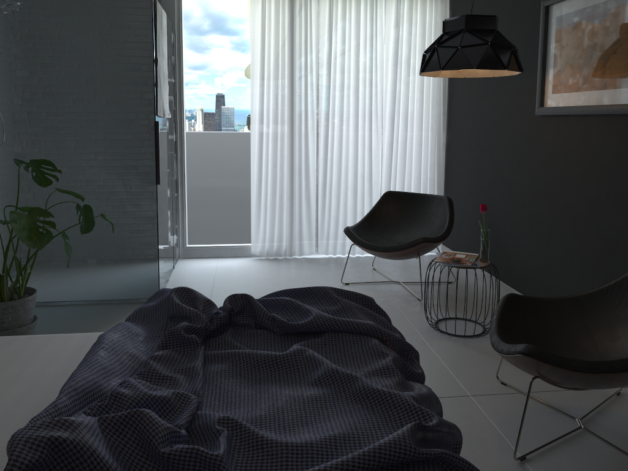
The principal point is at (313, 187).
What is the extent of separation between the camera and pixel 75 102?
3609 mm

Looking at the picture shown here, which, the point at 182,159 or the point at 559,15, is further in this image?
the point at 182,159

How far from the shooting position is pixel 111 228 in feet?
12.3

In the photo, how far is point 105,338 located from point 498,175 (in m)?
3.22

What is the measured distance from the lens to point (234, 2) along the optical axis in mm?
4863

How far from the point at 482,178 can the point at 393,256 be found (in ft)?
3.45

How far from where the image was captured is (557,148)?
334 cm

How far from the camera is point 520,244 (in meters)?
3.78

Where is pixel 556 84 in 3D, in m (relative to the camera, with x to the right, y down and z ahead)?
(1.49, -0.63, 3.33)

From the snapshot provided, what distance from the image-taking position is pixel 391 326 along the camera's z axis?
198 cm

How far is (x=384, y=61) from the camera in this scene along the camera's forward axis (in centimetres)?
498

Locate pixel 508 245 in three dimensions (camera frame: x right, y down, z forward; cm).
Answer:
(142, 43, 395)

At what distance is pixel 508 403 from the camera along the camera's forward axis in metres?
2.50

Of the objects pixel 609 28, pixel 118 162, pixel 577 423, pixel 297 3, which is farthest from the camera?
pixel 297 3

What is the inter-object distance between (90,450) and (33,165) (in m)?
2.52

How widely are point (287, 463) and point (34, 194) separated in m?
3.08

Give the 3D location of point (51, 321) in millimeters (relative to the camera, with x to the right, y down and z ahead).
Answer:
(-1675, 854, 3453)

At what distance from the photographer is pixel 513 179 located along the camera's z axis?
12.7 ft

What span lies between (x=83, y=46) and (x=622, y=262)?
3.46 m

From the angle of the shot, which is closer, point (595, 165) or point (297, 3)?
point (595, 165)

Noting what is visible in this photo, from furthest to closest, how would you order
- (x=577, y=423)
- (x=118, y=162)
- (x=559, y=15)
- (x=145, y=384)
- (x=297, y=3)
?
(x=297, y=3), (x=118, y=162), (x=559, y=15), (x=577, y=423), (x=145, y=384)

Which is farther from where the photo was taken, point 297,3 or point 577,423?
point 297,3

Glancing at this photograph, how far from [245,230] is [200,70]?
5.04ft
